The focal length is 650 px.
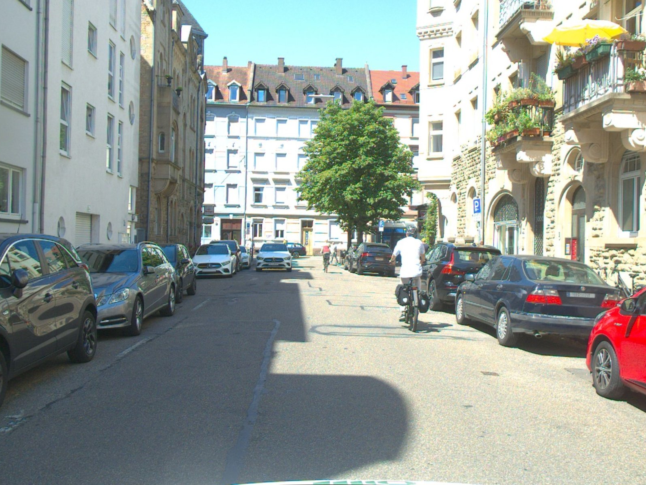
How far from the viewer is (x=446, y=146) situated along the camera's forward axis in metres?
32.1

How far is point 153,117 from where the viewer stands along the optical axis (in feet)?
110

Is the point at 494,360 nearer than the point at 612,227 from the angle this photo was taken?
Yes

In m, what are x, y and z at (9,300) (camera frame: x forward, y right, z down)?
(6.20, -2.97, 0.52)

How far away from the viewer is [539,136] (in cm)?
1920

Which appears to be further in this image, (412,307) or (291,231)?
(291,231)

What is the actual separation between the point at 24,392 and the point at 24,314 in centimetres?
90

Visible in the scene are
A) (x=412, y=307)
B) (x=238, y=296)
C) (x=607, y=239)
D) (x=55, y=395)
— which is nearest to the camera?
(x=55, y=395)

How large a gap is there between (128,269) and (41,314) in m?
5.16

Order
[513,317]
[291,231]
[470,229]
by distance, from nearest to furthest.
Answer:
[513,317]
[470,229]
[291,231]

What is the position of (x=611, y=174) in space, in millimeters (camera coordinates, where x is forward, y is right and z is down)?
(15739, 7012, -1561)

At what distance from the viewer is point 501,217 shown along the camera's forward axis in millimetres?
25151

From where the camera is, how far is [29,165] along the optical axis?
1811cm

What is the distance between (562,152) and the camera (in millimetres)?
18684

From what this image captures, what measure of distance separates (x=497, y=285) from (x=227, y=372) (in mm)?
5419

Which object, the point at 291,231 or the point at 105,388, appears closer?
the point at 105,388

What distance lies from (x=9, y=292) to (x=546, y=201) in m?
16.7

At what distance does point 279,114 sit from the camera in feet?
235

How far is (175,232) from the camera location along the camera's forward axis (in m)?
41.1

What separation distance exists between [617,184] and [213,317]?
10031 mm

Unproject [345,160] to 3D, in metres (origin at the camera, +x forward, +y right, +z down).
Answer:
(44.43, 1.56, -5.33)

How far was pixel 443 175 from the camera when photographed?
3210cm

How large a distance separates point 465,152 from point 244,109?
45.7 metres
